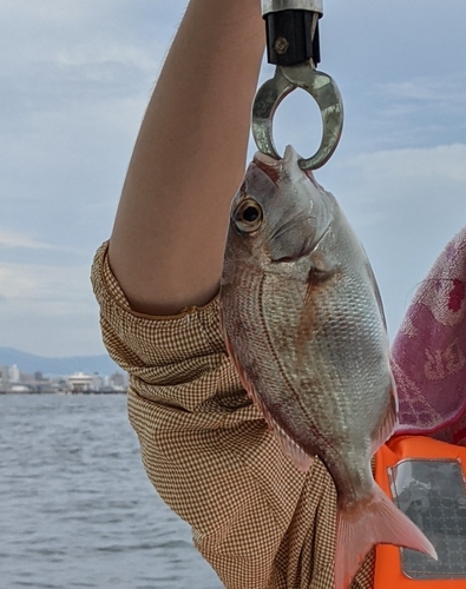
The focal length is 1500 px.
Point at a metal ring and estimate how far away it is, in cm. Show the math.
Position in the image: (320, 96)
Edge pixels: (268, 80), (336, 146)
Span in the image = √((336 - 268)² + (146 - 80)²) = 95 px
Actual span ≈ 5.2 cm
Distance from the camera = focal length · actual span / span in the image = 1500 · 5.2 / 95 = 82.1 cm
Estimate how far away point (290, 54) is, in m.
0.814
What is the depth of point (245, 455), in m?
1.193
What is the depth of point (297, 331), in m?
0.829
